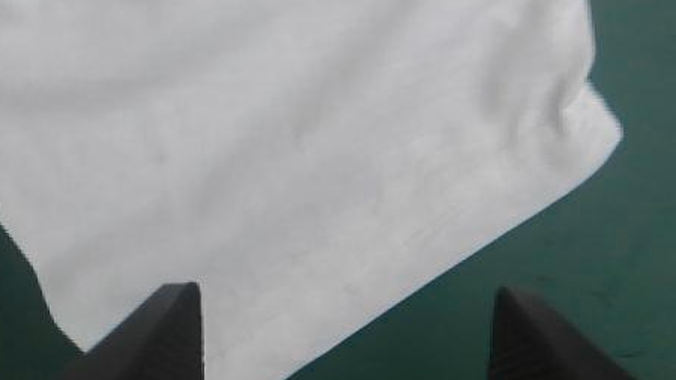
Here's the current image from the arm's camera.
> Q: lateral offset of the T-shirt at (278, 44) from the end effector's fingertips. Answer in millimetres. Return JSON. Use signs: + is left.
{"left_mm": 21}
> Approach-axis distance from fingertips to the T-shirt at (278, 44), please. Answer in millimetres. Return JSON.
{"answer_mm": 129}
